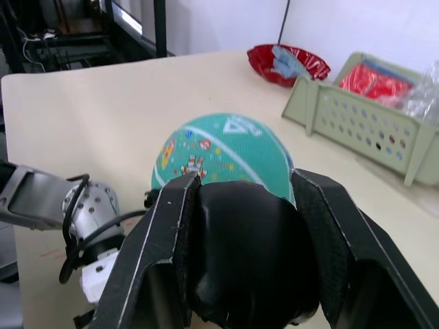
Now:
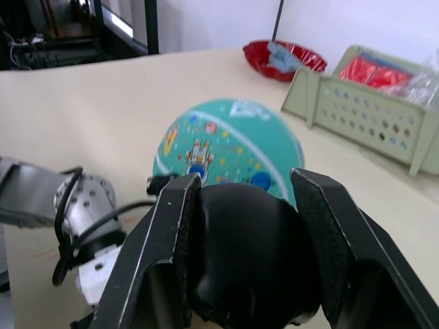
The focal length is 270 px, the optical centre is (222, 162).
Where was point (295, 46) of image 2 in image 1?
[300, 50]
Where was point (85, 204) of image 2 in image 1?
[90, 210]
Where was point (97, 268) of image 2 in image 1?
[97, 270]
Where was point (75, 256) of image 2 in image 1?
[80, 256]
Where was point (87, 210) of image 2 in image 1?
[92, 216]
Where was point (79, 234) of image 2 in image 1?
[84, 237]
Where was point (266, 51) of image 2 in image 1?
[270, 55]
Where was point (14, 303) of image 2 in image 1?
[24, 299]
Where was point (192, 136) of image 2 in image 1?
[187, 152]
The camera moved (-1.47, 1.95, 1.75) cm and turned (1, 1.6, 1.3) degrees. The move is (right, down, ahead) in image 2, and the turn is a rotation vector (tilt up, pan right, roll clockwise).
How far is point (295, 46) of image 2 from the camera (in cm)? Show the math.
Match in image 1: (300, 50)
Lens distortion: small
With the camera's turn undone = (300, 50) rotated by (-1, -1.6, -1.3) degrees = (289, 55)
Disparity in y = 55 − 46 = 9 px, too small to triangulate
Depth by eye ≈ 80.6 cm
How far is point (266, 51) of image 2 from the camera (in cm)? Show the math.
Match in image 1: (270, 55)
Lens distortion: small
With the camera's turn undone = (270, 55) rotated by (-1, -1.6, -1.3) degrees = (260, 60)
Disparity in y = 60 − 51 = 9 px, too small to triangulate
Depth by eye ≈ 79.1 cm
